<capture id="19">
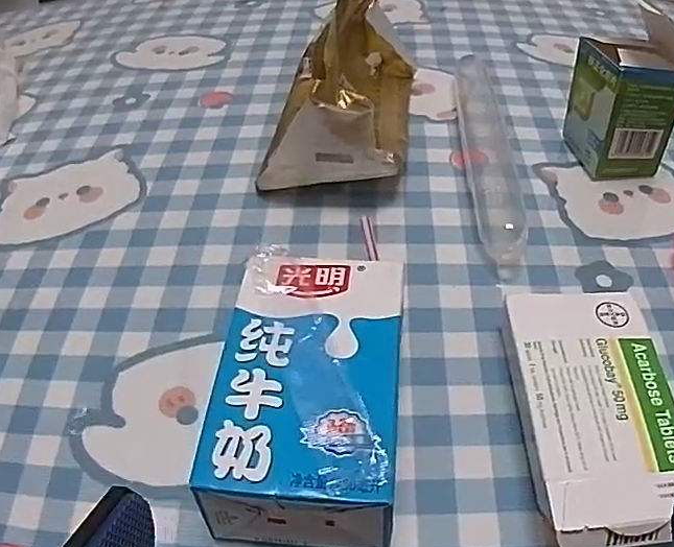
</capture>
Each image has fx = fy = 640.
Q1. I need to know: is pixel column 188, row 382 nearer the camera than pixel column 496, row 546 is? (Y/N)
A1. N

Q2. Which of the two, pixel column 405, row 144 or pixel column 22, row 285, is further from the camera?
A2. pixel column 405, row 144

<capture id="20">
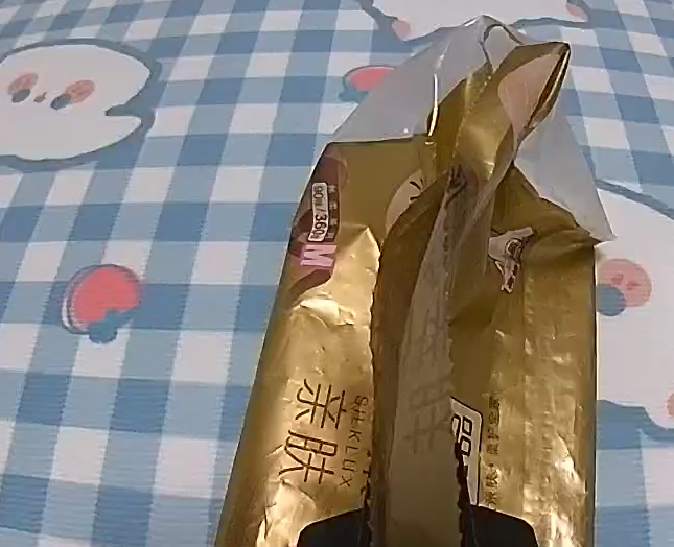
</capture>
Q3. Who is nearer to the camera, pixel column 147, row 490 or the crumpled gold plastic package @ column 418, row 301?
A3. the crumpled gold plastic package @ column 418, row 301

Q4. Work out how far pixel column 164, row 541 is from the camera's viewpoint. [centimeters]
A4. 13.8cm

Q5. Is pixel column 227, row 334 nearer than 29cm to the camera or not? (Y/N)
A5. Y

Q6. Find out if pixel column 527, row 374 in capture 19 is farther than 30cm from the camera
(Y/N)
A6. N

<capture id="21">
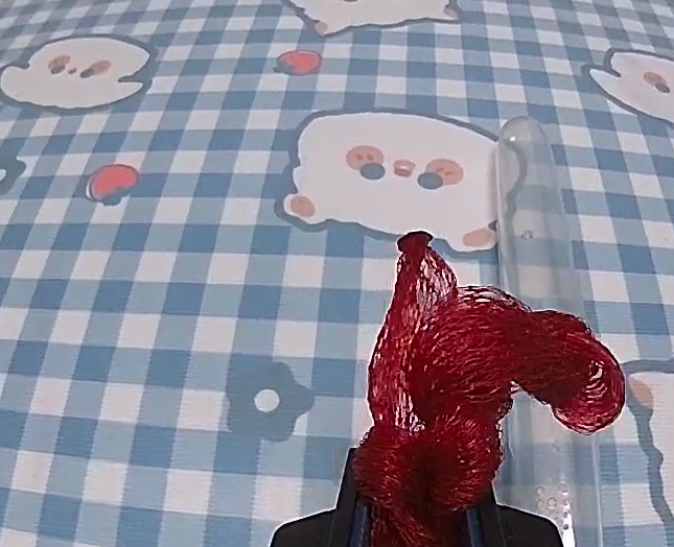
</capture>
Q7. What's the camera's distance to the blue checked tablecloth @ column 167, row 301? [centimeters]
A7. 24.1cm

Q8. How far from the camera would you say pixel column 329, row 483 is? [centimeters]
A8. 19.6cm

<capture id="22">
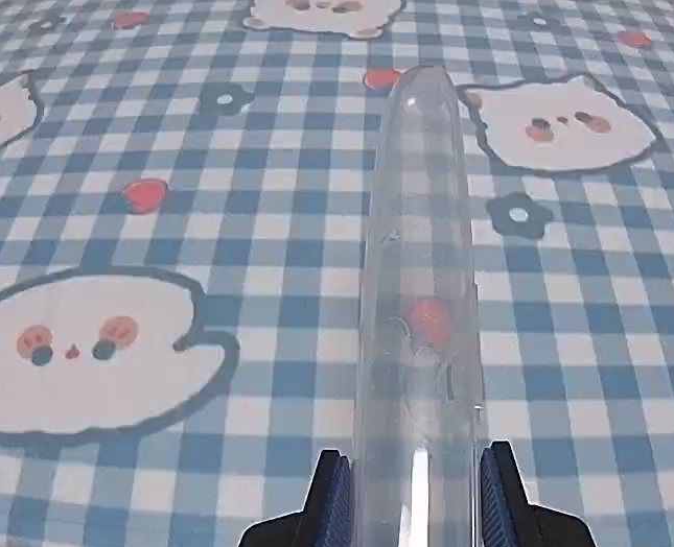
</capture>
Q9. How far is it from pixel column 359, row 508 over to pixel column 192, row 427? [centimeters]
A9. 9.9cm

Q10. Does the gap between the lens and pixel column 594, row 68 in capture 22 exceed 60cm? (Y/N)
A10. N

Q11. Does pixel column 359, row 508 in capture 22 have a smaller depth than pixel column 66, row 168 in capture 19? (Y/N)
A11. Y

